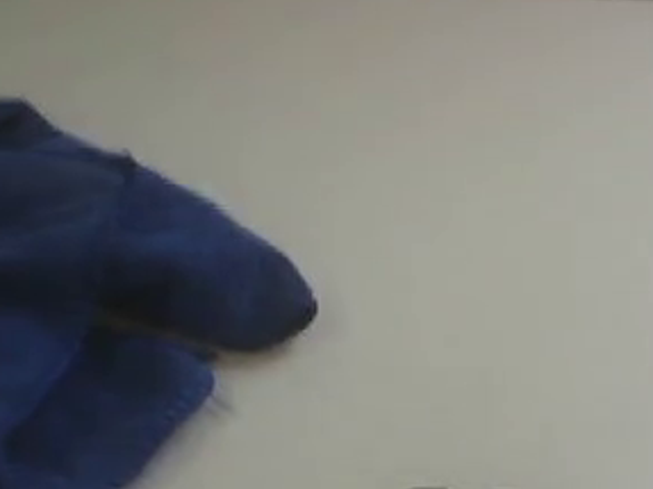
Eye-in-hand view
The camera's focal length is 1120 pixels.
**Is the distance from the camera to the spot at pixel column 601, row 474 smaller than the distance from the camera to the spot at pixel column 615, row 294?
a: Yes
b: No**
a

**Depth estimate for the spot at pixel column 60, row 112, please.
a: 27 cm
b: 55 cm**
b

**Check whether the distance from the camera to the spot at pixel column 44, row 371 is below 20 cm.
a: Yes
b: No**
b

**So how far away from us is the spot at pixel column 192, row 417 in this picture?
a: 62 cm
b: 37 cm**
b

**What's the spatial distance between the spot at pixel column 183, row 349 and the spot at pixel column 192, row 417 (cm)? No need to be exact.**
3 cm

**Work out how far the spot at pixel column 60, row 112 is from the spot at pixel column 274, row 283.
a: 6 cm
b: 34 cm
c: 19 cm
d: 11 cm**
c

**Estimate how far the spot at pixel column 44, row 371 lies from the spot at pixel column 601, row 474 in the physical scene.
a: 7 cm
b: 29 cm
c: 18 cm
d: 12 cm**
c

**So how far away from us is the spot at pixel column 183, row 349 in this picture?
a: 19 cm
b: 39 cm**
b

